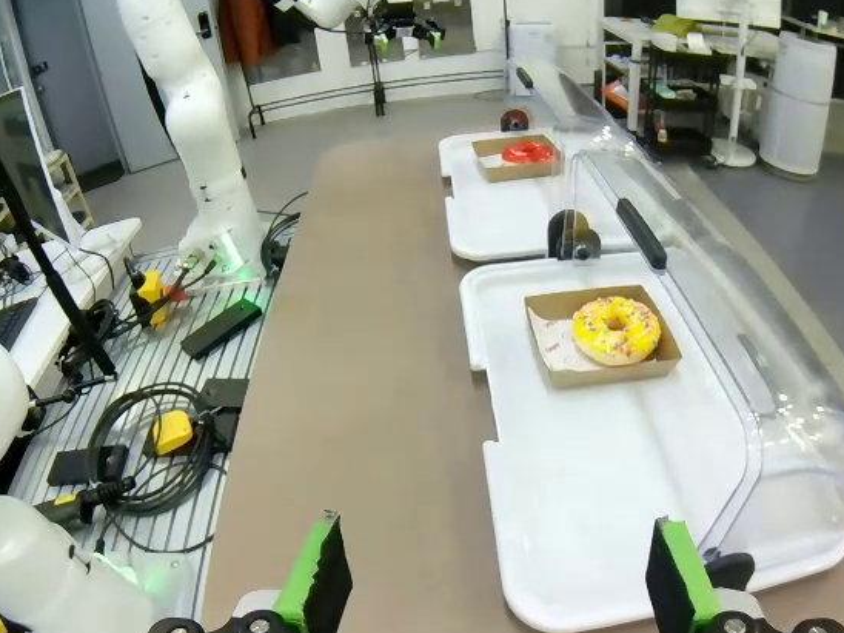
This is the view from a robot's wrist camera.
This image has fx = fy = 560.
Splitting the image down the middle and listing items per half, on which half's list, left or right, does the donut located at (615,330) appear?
right

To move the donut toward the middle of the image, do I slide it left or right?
left

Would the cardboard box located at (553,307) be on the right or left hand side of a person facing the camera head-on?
left

